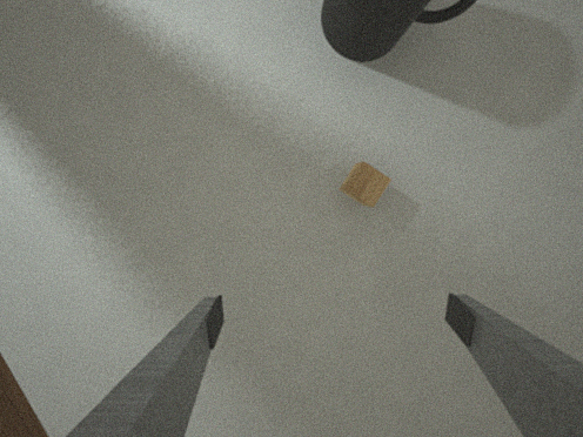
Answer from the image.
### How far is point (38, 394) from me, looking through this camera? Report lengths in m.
0.297

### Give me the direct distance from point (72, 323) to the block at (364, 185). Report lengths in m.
0.318

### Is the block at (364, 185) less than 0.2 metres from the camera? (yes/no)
no

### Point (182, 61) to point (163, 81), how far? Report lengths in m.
0.026

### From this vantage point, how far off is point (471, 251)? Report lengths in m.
0.295

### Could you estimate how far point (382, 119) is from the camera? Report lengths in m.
0.276

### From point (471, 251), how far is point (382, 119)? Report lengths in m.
0.169

